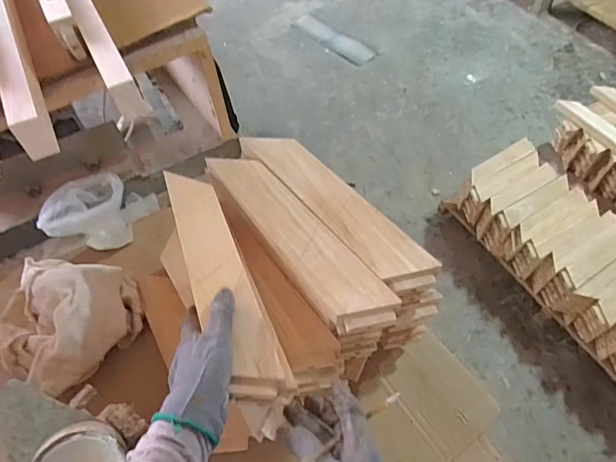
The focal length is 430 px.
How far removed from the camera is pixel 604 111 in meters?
1.519

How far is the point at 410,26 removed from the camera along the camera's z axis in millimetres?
2172

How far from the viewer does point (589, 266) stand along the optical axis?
1159 millimetres

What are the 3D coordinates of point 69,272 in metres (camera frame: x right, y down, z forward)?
(-0.323, 0.055, 0.590)

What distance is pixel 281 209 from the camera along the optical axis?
1.702ft

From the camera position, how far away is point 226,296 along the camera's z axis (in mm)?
434

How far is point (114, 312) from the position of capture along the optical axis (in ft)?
1.934

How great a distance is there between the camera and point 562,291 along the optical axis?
46.52 inches

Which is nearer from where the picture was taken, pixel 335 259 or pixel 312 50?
pixel 335 259

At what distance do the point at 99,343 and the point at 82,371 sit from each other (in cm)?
3.9

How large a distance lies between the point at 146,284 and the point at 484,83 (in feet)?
5.933

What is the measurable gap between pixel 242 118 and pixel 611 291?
1.421 m

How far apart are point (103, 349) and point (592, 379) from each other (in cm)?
127.4

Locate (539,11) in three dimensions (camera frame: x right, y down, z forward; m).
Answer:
(1.177, -1.117, 2.171)

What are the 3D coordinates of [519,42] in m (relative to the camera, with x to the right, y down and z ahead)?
(1.027, -0.919, 2.082)

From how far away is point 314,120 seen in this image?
1.767 metres

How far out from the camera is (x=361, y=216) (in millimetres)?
505

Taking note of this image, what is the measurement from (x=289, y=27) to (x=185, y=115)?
1599 millimetres

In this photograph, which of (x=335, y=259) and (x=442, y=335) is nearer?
(x=335, y=259)

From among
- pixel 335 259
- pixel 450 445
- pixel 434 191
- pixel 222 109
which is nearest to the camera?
pixel 335 259

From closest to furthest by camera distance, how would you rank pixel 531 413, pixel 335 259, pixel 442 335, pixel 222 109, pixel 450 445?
pixel 335 259, pixel 450 445, pixel 222 109, pixel 531 413, pixel 442 335

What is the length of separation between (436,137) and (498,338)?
836 mm

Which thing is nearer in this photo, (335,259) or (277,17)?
(335,259)
